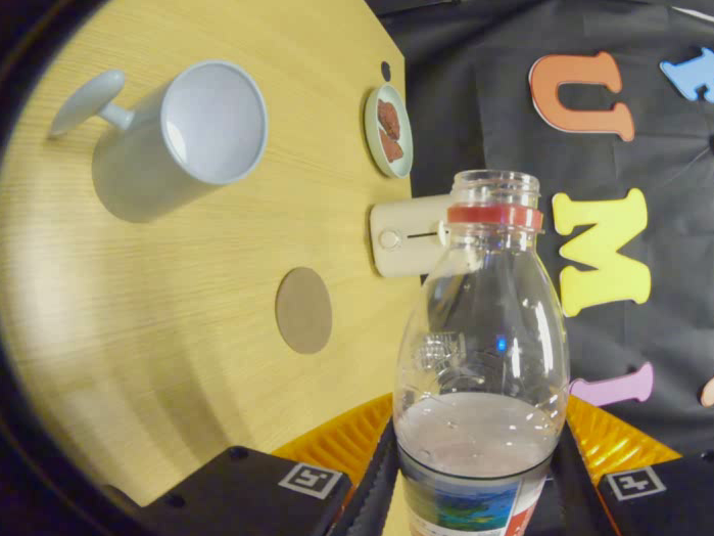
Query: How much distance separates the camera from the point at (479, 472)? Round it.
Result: 0.08 m
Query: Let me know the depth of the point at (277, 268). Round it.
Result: 0.37 m
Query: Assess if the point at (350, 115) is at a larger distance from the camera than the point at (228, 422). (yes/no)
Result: Yes
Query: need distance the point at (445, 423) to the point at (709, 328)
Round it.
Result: 1.14 m
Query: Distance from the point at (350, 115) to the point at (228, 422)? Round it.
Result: 0.54 m
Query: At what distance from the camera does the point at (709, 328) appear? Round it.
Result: 0.58 m
